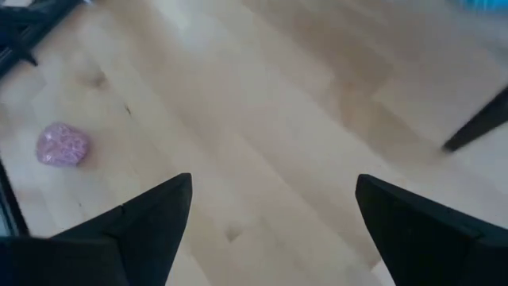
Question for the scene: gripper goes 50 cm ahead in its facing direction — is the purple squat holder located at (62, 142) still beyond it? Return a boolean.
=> False
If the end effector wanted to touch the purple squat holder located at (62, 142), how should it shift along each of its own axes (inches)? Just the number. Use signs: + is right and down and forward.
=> [-11.0, 2.8, 9.5]
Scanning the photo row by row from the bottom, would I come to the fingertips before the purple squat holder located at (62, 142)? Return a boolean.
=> True
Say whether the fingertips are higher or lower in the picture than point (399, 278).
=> Higher
